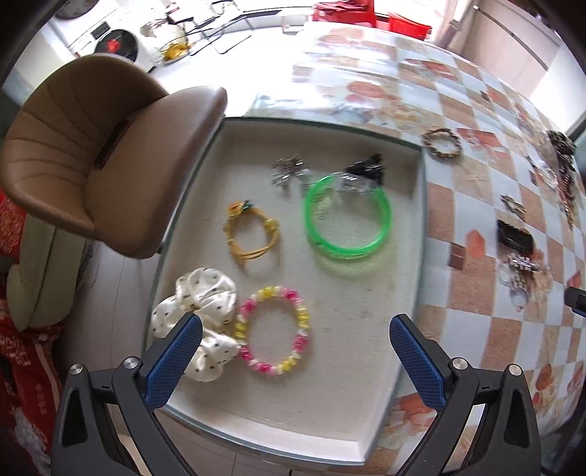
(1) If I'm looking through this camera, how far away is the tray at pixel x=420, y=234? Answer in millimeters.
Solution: 166 mm
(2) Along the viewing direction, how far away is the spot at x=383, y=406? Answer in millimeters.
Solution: 138 mm
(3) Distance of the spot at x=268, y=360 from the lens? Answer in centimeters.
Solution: 17.6 cm
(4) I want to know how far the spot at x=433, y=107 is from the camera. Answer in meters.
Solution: 0.232 m
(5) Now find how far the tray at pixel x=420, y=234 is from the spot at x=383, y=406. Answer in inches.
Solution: 5.7 in
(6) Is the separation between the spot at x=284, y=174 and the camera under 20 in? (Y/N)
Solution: Y
